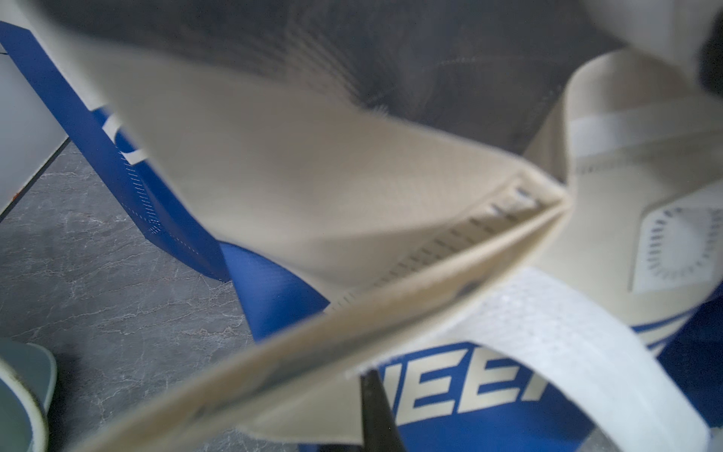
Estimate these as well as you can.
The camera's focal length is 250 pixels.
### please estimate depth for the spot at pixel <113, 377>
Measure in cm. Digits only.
22

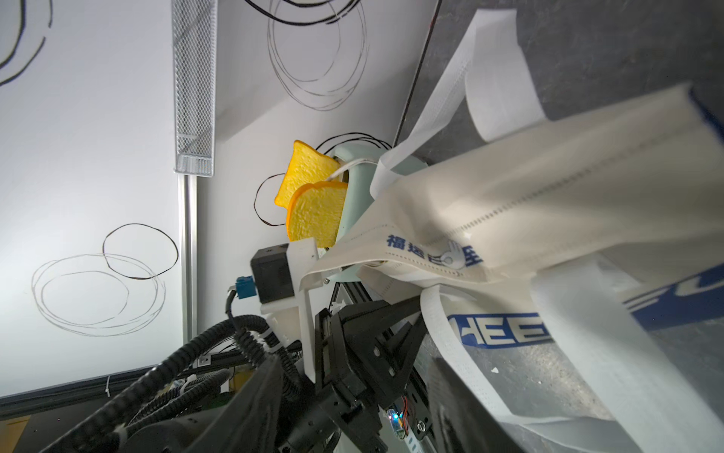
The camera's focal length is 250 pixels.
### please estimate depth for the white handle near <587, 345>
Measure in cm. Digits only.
10

